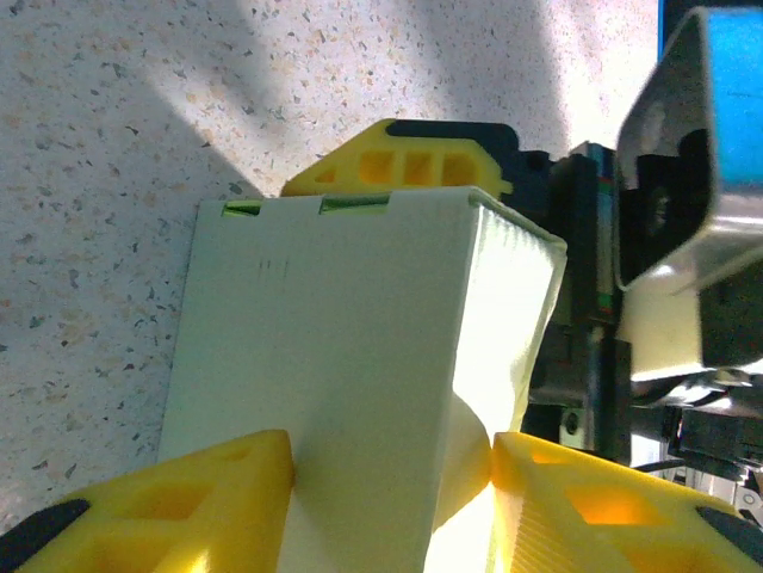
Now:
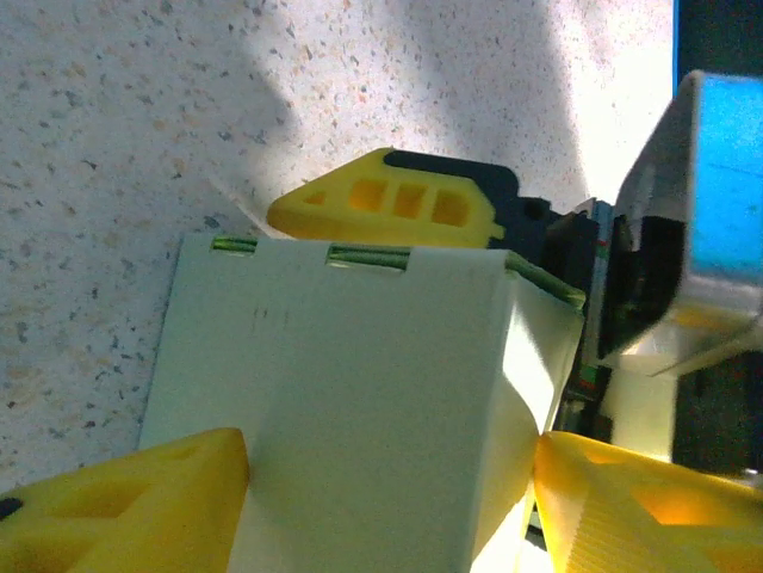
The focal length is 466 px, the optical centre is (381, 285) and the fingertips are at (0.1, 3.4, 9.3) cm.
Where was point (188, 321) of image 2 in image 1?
[206, 277]
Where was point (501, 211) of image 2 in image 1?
[506, 168]
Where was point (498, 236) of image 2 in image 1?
[508, 192]
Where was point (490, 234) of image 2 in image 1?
[500, 190]
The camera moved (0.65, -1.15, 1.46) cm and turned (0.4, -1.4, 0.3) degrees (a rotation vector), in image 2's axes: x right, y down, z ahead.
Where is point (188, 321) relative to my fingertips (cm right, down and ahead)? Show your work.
In image 1: (206, 277)
Lens distortion: small
Without the rotation = (206, 277) rotated by (-0.4, 1.4, -0.3) degrees = (219, 281)
Parallax in y = 281 - 321 = -40 px
Pixels from centre = 281 - 285 = -4 px
Depth = (focal length · move down - pixels from centre · move ahead) / parallax = (466 · (-1.15) - (-4) · 1.46) / (-40) = (-535.9 - (-5.84)) / (-40) = -530.06 / (-40) = 13.3 cm
Right of the camera = (x - centre x) · depth / focal length = (188 - 381) · 13.3 / 466 = -5.5 cm
Down from the camera = (y - centre y) · depth / focal length = (321 - 285) · 13.3 / 466 = 1.0 cm
From the fingertips = (right, down, depth) - fingertips = (-5.5, 1.0, 13.3) - (0.1, 3.4, 9.3) = (-5.6, -2.4, 4.0) cm
Would closing now pinch that exact spot? no
